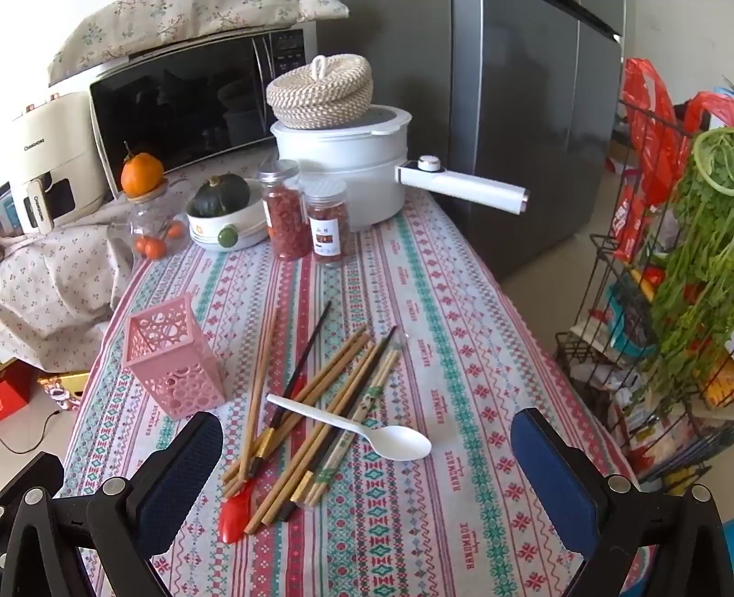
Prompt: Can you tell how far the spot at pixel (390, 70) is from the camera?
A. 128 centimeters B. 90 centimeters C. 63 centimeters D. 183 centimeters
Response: C

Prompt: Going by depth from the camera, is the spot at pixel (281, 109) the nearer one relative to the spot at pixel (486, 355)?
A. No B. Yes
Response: A

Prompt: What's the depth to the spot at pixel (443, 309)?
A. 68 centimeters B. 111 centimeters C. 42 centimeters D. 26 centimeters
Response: C

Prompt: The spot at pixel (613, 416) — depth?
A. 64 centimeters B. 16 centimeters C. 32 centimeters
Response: C

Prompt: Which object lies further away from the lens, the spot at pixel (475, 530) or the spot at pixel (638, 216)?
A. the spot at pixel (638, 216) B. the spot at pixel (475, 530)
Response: A

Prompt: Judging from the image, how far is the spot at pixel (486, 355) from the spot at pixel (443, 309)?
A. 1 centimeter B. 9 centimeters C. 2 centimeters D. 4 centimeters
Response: B

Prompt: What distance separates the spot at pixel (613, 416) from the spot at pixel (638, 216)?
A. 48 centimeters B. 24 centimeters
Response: B

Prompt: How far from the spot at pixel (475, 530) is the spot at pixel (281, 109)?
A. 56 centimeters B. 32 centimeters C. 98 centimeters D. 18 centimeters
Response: A

